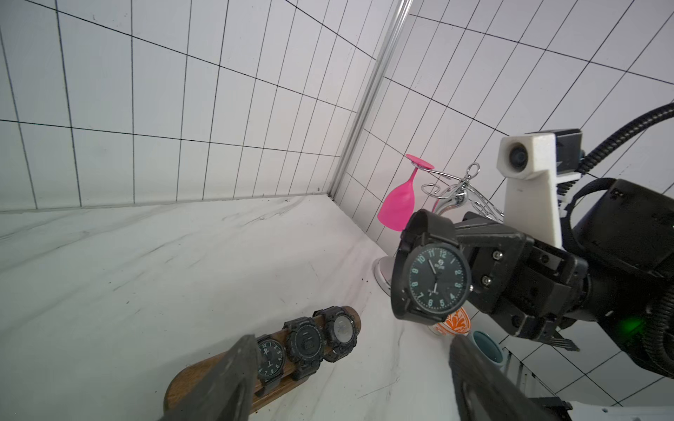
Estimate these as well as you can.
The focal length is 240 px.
Input: How far back from the lens is the spot at pixel 177,251?
A. 118 mm
B. 436 mm
C. 227 mm
Output: B
Input: I want to know how far the spot at pixel 267,231 is from the camera.
A. 1086 mm
B. 584 mm
Output: B
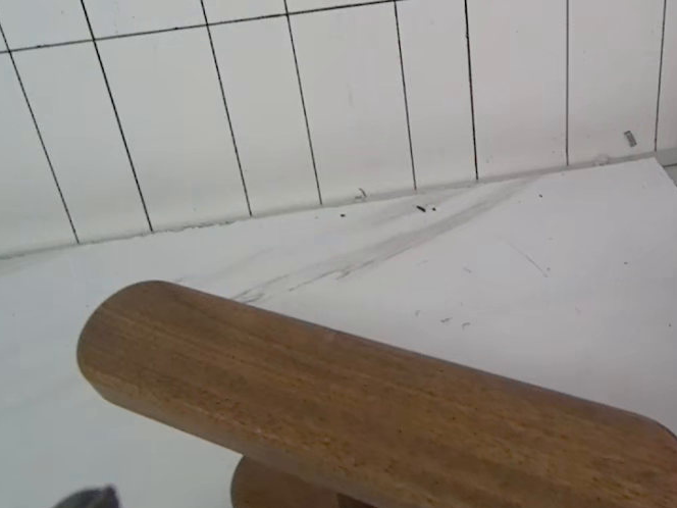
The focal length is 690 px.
Input: How far back from the lens is the spot at pixel 204,129?
A. 2950 mm
B. 938 mm
C. 1664 mm
D. 529 mm
Output: D
Input: I want to know how far the spot at pixel 368,6 is from the camera.
A. 1025 mm
B. 477 mm
C. 2203 mm
D. 4734 mm
Output: B
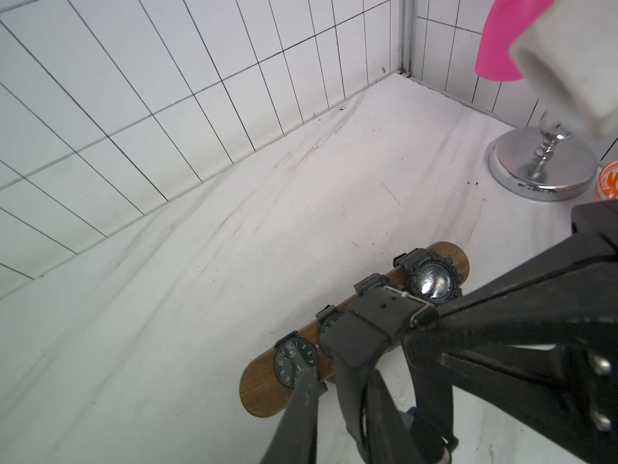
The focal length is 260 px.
Input: How far back from the lens is the spot at pixel 45,344?
A. 853 mm
B. 415 mm
C. 202 mm
D. 1750 mm
Output: B
Input: I want to know how far the spot at pixel 62,84 is from the camera.
A. 414 mm
B. 1553 mm
C. 801 mm
Output: A
